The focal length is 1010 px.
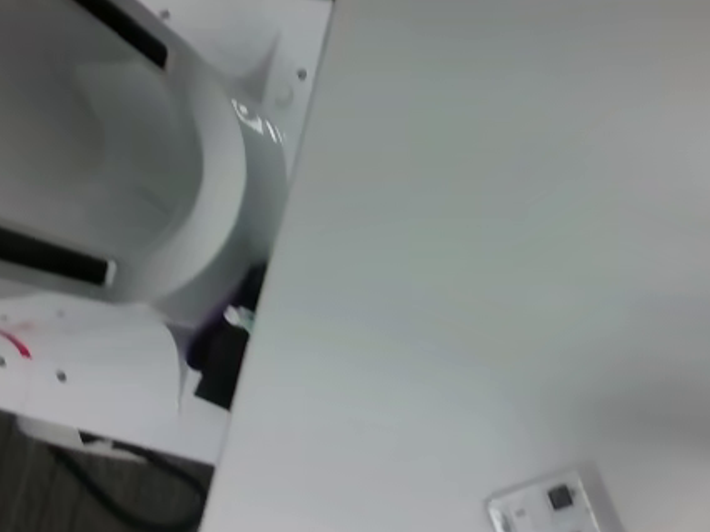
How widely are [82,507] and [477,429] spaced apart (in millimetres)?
992

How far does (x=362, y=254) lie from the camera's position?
0.893 ft

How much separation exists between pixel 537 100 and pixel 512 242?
0.039 meters

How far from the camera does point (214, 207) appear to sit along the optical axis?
736 mm

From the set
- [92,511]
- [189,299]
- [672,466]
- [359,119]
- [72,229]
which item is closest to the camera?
[672,466]

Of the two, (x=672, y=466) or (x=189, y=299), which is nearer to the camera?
(x=672, y=466)

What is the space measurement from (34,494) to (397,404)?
1.016 metres

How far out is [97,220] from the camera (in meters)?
0.684

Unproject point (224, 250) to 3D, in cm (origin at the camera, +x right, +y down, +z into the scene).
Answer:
(-9.5, -1.1, 74.0)

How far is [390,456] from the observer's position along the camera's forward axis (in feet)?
0.856

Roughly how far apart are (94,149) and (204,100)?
110 millimetres

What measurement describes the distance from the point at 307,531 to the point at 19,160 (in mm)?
392

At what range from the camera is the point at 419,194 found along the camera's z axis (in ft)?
0.888

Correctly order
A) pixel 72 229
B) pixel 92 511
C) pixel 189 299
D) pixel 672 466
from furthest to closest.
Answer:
1. pixel 92 511
2. pixel 189 299
3. pixel 72 229
4. pixel 672 466

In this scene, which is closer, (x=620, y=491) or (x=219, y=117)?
(x=620, y=491)

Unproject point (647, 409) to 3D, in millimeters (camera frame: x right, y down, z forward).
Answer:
(72, 35, 246)

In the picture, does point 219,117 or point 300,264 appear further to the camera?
point 219,117

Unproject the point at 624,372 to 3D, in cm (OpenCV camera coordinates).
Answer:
(6.7, 2.7, 24.9)

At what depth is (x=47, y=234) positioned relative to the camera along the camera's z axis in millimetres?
650

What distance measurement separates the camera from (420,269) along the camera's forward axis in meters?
0.267

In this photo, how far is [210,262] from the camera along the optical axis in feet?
2.406

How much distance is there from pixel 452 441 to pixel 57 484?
1006 mm

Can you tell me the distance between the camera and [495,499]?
0.251m
